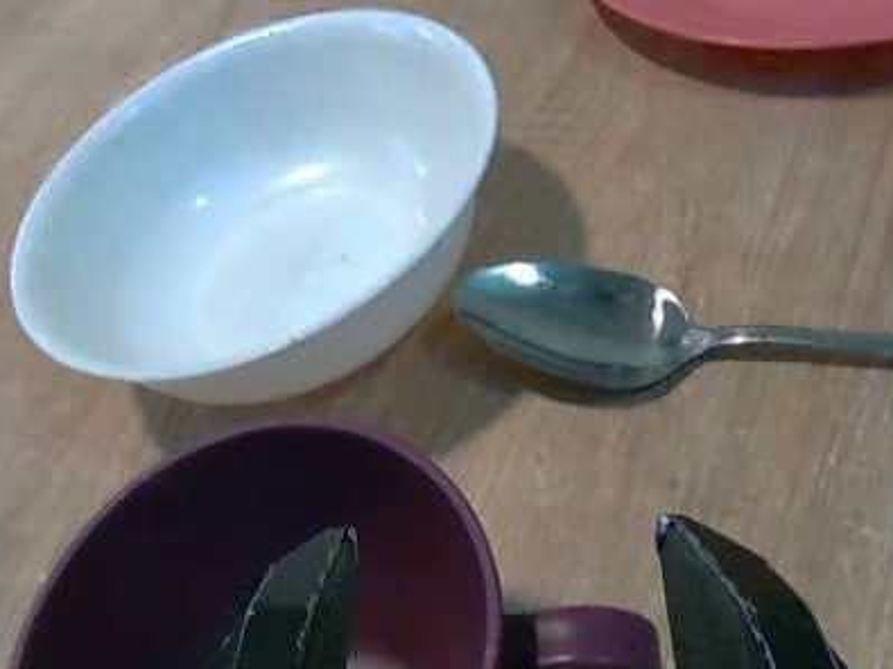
Does the bowl at pixel (x=261, y=218) measure less than 11cm from side to side?
no
Depth of the spoon from the viewer? Roughly is fine.
~25cm
How far apart, point to point, are the spoon at pixel (x=591, y=326) and the bowl at pixel (x=261, y=218)? Roughly is fine.
~13cm
Let me know the depth of the bowl at pixel (x=261, y=218). Roughly is fine.
~32cm
